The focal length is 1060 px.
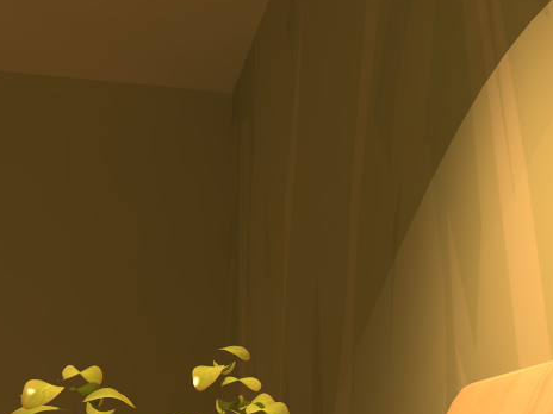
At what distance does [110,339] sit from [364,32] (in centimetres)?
220

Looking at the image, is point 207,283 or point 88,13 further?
point 207,283

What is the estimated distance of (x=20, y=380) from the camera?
4.03m

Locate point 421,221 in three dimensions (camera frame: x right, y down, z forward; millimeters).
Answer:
(250, 26, 1811)

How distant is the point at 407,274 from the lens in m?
1.87

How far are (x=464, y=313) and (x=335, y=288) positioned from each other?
85 centimetres

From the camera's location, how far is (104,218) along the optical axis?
4.25 metres

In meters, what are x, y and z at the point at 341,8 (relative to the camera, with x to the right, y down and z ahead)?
(0.16, -0.47, 2.54)

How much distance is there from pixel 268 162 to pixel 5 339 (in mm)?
1340

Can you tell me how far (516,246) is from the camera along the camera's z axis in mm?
1393

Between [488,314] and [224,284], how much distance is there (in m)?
2.84

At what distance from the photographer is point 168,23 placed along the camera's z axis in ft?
12.7

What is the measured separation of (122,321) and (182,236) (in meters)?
0.42

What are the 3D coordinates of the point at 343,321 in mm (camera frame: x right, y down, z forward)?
(148, 253, 2309)

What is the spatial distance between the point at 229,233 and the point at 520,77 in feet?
9.68

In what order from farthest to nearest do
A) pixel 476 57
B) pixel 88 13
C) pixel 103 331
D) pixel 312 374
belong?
pixel 103 331 > pixel 88 13 > pixel 312 374 > pixel 476 57

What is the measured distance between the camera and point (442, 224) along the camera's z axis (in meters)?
1.70

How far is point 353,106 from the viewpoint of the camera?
2.36 meters

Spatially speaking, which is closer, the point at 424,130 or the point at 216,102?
the point at 424,130

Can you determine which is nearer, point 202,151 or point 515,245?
point 515,245

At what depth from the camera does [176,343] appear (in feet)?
13.7

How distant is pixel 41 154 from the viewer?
14.0 ft

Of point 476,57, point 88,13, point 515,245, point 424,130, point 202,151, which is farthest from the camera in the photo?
point 202,151
